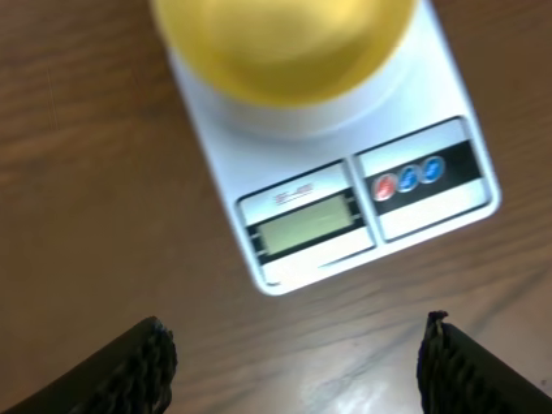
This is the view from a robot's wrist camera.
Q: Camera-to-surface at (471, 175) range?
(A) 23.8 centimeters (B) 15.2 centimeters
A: A
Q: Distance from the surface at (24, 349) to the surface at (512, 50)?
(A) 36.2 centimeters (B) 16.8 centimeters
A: A
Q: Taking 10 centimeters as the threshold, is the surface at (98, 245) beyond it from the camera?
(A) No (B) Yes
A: B
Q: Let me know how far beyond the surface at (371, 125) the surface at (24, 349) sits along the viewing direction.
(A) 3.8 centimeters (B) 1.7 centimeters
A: A
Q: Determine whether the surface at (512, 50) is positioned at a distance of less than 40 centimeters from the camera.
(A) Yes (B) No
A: A
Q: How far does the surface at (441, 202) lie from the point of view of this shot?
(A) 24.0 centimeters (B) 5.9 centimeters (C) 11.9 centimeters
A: A
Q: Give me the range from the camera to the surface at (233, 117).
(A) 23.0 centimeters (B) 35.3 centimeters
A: A
